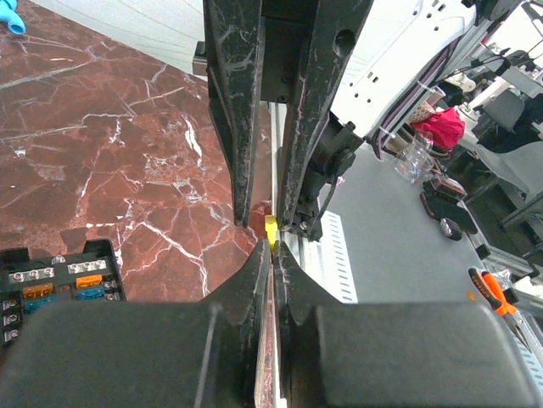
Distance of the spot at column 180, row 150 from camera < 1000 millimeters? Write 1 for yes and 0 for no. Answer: 1
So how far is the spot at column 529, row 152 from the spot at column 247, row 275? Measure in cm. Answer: That's roughly 208.2 centimeters.
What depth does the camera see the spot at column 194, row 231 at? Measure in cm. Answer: 40.0 centimeters, roughly.
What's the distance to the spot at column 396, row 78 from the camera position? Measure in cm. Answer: I'd estimate 41.5 centimeters.
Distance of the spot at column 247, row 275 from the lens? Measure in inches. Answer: 4.0 inches, roughly.
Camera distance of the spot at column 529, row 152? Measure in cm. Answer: Depth: 168.1 centimeters.
